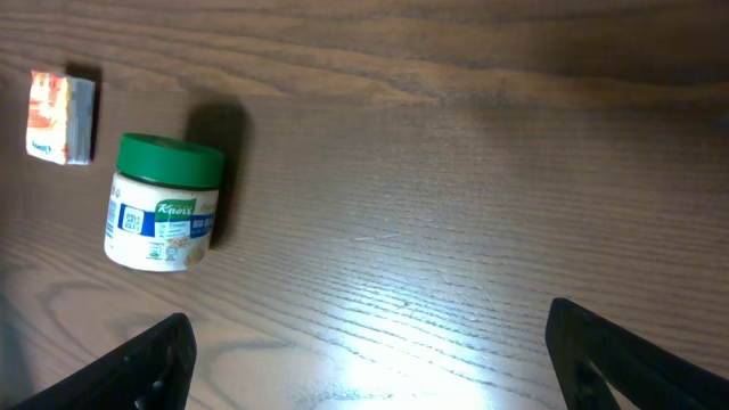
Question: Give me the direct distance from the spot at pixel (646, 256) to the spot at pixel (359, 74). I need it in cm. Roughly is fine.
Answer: 19 cm or so.

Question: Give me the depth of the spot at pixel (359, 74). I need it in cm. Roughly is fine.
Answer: 24 cm.

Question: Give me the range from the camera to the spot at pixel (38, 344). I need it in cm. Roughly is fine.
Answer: It's 39 cm away.

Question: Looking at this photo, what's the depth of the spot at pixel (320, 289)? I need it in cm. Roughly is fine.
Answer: That's 26 cm.

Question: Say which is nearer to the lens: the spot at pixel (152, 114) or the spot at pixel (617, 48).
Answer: The spot at pixel (617, 48) is closest.

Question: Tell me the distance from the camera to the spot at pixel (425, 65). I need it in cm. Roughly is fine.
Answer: Around 23 cm.

